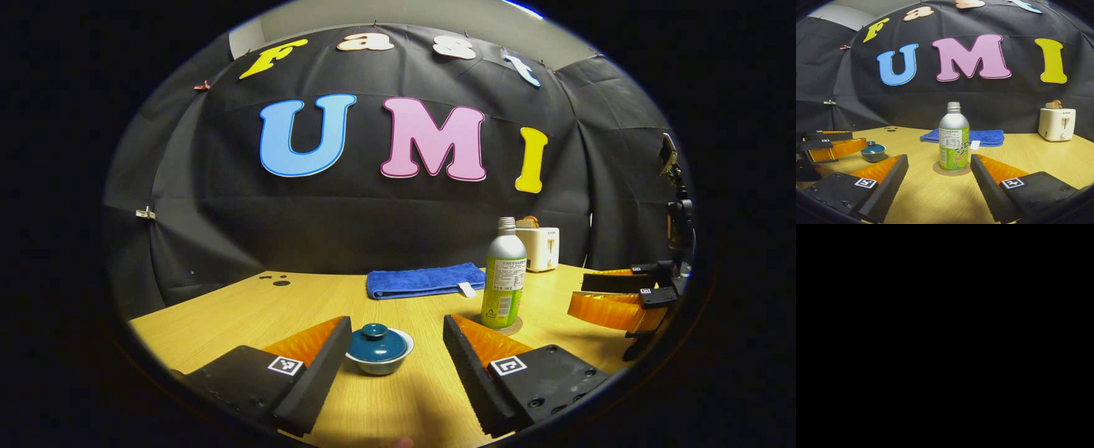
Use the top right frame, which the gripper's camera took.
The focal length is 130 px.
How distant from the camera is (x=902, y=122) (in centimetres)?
76.2

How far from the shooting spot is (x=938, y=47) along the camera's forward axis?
0.597 m

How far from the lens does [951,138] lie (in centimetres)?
25.5

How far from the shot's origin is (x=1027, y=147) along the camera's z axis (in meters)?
0.391

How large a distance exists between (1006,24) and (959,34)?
0.904 feet

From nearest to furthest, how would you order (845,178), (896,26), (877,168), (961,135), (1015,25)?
(845,178) → (877,168) → (961,135) → (1015,25) → (896,26)

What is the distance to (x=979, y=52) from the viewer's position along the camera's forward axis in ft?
1.794

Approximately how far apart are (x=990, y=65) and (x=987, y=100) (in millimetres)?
190

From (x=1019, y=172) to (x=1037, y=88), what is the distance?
1.930 ft

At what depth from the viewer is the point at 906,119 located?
0.748 metres

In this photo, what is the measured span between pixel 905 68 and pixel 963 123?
58.6 cm

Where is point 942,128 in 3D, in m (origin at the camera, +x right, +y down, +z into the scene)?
(-0.004, 0.039, 0.263)

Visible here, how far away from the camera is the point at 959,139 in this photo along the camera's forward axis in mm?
254

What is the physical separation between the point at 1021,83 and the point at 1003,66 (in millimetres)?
124

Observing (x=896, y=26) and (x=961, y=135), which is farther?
(x=896, y=26)

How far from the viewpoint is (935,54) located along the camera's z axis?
61.1cm

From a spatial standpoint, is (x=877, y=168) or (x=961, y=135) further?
(x=961, y=135)

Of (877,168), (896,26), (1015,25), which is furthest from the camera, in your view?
(896,26)

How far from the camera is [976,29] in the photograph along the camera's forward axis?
20.40 inches

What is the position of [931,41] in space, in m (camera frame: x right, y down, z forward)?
(-0.068, -0.433, 0.600)

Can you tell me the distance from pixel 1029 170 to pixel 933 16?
912 mm

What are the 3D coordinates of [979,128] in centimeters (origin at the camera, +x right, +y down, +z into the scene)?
(17.5, 9.5, 63.3)

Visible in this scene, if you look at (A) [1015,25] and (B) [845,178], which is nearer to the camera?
(B) [845,178]
